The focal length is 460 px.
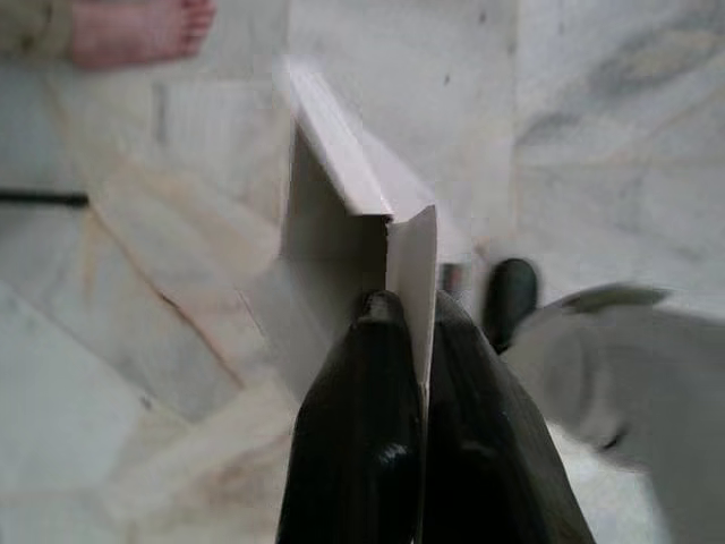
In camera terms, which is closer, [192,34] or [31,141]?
[192,34]

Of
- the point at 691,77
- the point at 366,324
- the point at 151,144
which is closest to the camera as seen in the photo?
the point at 366,324

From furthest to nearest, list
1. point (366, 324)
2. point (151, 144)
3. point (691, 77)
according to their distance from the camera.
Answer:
1. point (151, 144)
2. point (691, 77)
3. point (366, 324)

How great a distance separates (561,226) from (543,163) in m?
0.087

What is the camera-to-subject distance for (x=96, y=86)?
0.765 metres

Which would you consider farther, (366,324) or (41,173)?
(41,173)

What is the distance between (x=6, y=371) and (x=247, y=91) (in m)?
0.631

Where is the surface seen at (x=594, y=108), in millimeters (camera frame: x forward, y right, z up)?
(602, 306, 217)

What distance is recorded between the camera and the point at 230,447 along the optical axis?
2.240 ft

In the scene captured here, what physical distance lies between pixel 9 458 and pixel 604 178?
1062mm

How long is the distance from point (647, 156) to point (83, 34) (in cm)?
81.1

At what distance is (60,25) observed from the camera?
0.604 m

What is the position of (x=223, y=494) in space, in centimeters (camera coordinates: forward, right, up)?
(68.6, -21.3, -33.8)

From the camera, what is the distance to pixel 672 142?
0.589m

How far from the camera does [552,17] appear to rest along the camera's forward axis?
0.612m

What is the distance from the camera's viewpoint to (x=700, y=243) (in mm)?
583

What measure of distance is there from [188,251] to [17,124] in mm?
468

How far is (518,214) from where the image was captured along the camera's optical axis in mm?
610

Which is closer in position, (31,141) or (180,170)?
(180,170)

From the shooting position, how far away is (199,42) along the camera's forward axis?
0.677 m

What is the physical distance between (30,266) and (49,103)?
0.971 ft

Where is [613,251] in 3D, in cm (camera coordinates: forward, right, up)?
(59.6, 32.8, 2.7)

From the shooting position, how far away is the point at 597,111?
0.601 m
